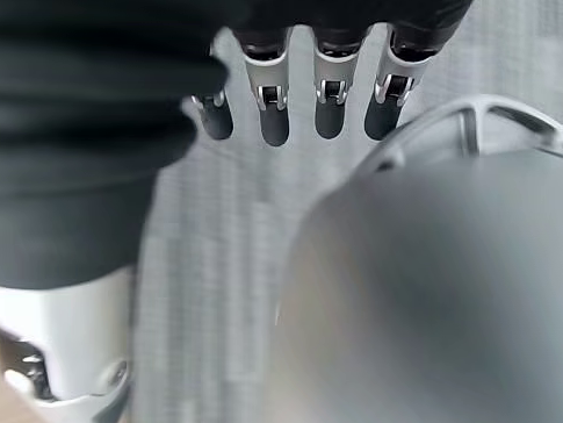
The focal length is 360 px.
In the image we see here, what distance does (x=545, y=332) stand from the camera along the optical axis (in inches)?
6.09

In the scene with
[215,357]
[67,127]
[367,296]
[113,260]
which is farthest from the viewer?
[215,357]

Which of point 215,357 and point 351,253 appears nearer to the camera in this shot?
point 351,253

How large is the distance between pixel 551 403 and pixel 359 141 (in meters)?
0.546

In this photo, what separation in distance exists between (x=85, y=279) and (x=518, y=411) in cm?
15.6

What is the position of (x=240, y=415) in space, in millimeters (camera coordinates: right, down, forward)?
(-78, 388, 676)

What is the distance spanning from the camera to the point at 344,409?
0.510 ft

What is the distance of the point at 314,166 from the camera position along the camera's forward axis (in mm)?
660

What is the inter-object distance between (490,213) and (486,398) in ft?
0.232

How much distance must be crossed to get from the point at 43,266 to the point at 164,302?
69.3cm

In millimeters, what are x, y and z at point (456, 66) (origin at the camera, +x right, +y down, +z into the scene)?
(284, -235, 621)

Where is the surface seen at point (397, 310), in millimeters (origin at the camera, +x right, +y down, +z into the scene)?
(41, 35, 132)

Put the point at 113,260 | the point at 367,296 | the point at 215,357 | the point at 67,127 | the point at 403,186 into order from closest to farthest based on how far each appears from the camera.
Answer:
the point at 67,127 < the point at 113,260 < the point at 367,296 < the point at 403,186 < the point at 215,357

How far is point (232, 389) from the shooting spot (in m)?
0.680

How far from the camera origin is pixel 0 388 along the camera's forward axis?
458mm

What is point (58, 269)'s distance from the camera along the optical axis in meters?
0.063

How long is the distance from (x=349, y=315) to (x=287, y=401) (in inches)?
1.50

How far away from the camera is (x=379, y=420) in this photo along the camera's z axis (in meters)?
0.147

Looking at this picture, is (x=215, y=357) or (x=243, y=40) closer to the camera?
(x=243, y=40)

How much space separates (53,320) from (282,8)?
0.085m

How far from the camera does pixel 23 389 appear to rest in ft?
0.292

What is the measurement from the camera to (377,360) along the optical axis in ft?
0.530
